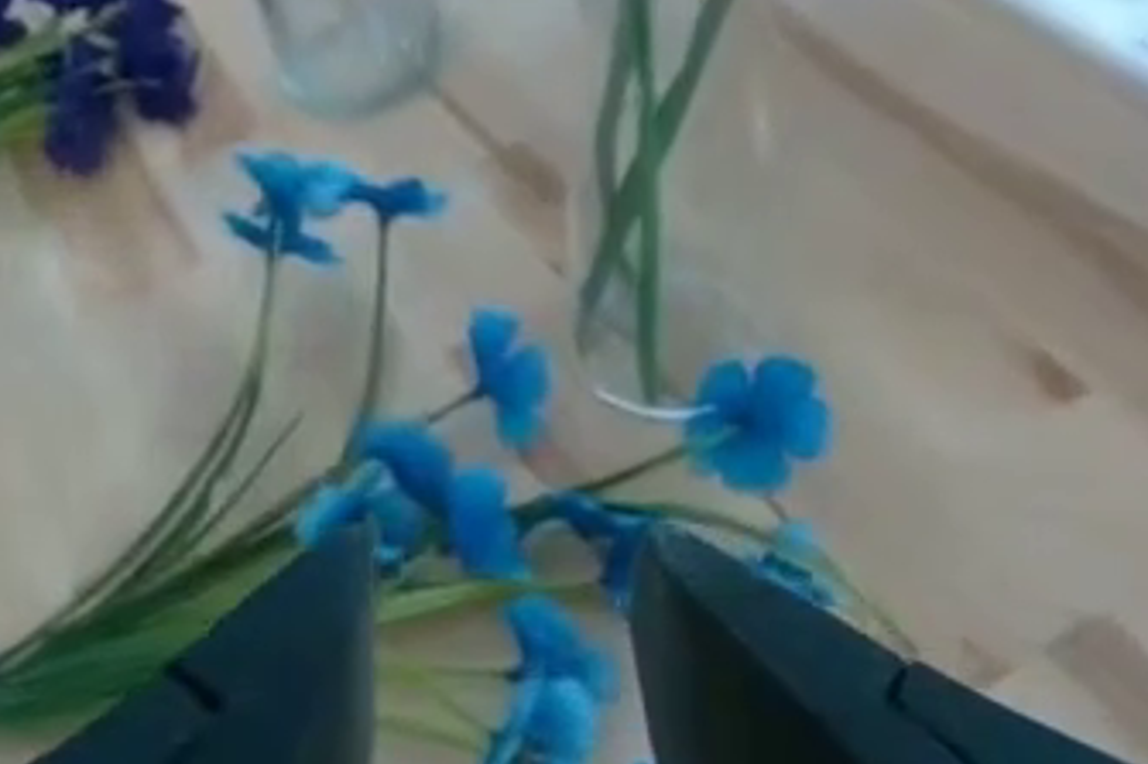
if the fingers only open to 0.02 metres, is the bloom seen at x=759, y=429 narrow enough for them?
no
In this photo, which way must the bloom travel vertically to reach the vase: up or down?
up
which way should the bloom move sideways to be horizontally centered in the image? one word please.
left
